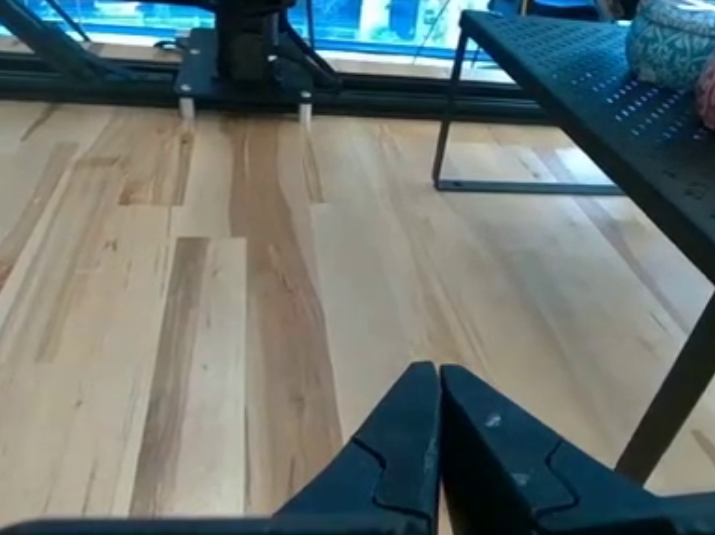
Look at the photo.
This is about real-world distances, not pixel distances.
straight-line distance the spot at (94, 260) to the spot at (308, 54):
13.4 in.
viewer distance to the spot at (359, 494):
2.4 in.
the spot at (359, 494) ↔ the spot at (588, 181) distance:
20.6 in.
